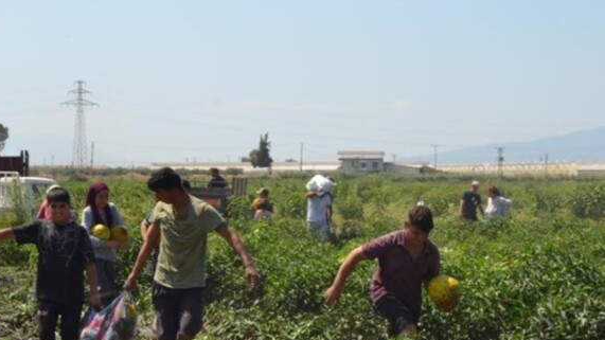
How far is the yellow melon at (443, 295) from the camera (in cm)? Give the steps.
Edge pixels: (443, 274), (443, 311)
True size ≈ 24.5 cm
Size in the image = 311 − 274 = 37 px
Focal length ≈ 1220 px
Distance = focal length × true size ÷ size in the image = 1220 × 24.5 ÷ 37 = 807.8 cm
